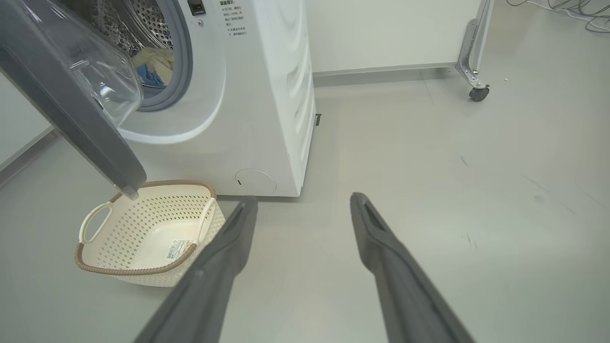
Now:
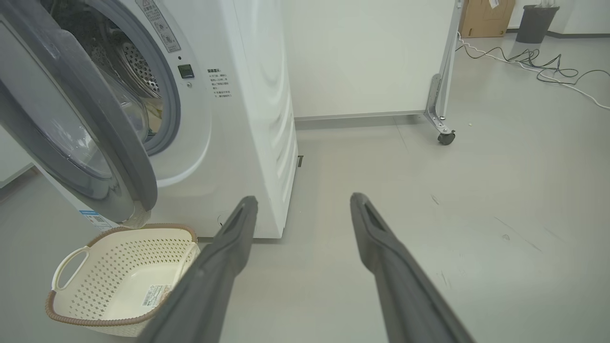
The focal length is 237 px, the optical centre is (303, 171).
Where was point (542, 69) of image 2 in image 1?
[592, 18]
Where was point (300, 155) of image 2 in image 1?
[318, 113]
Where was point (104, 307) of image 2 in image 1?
[130, 259]
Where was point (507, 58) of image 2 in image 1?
[552, 5]
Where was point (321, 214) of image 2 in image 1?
[340, 173]
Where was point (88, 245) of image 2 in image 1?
[111, 200]
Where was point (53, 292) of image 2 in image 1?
[81, 245]
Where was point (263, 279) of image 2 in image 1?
[282, 235]
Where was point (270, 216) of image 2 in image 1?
[289, 174]
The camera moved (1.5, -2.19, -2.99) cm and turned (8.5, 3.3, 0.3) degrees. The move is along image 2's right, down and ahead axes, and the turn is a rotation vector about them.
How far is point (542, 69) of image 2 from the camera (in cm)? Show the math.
In image 1: (592, 18)
Lens distortion: too large to triangulate
Depth ≈ 150.3 cm
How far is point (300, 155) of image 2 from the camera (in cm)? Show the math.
In image 1: (318, 113)
Lens distortion: small
Corrected for the turn = (318, 113) rotated by (-8.5, -3.3, -0.3) degrees = (304, 149)
Disparity in y = 149 - 155 = -6 px, too small to triangulate
Depth ≈ 100.1 cm
